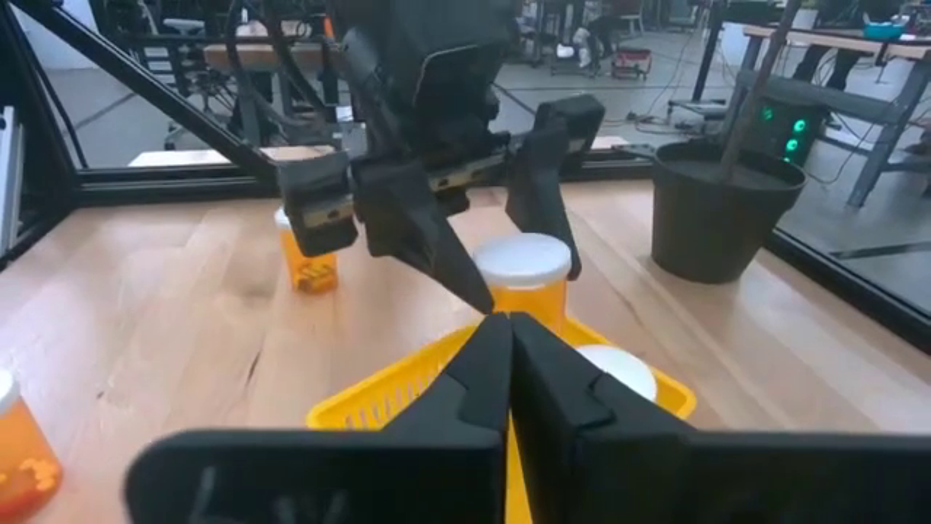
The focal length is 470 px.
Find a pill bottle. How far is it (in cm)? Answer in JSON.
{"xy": [521, 261], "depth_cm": 21.8}
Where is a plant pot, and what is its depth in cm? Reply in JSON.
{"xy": [716, 217], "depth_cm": 38.2}
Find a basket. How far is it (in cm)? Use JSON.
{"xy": [360, 408], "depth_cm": 22.9}
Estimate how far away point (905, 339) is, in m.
0.366
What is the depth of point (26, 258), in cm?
43.1
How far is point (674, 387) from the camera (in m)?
0.235
